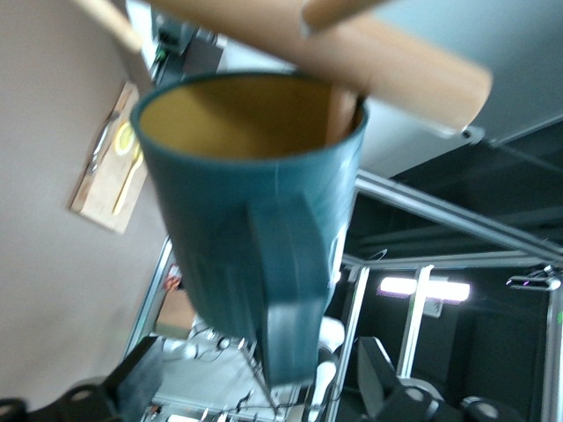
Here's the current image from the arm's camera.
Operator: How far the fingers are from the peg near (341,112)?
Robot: Roughly 11.2 centimeters.
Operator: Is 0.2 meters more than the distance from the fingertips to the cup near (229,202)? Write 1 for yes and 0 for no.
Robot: 1
